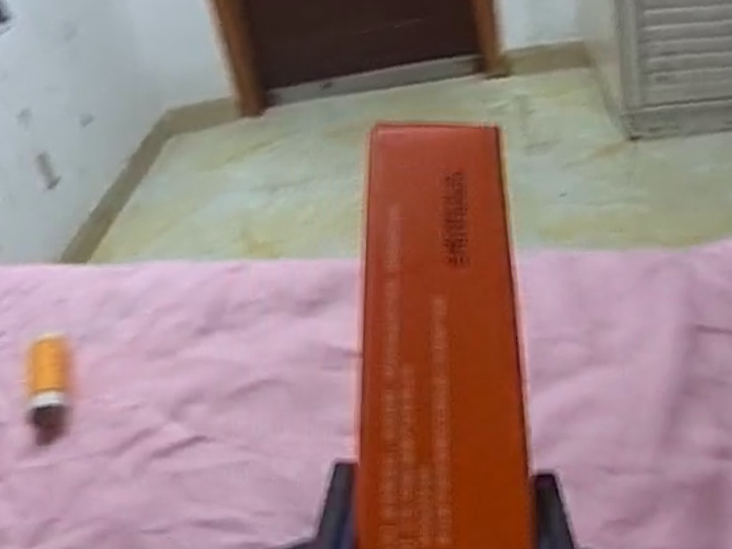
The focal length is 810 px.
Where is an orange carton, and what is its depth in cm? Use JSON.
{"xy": [444, 519], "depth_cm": 10.2}
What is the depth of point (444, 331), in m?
0.119
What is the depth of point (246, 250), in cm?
196.3
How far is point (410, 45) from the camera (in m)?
2.599
